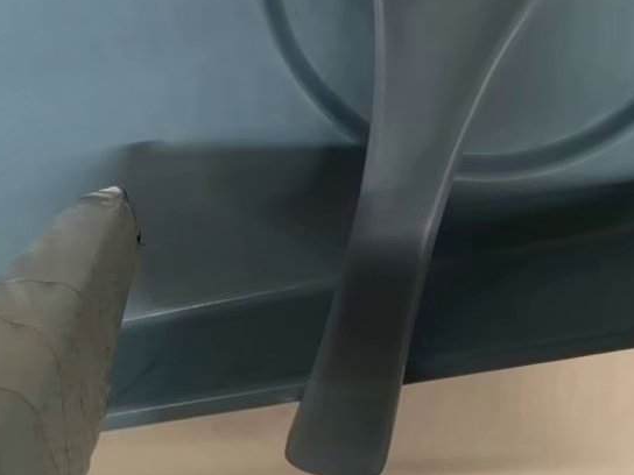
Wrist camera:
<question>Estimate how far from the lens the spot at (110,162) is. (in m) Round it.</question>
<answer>It's roughly 0.14 metres from the lens.</answer>
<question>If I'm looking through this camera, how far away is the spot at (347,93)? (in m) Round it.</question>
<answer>The depth is 0.12 metres.</answer>
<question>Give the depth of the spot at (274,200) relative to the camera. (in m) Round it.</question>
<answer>0.14 metres.</answer>
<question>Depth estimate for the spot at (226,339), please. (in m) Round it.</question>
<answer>The camera is 0.15 metres from the spot at (226,339).</answer>
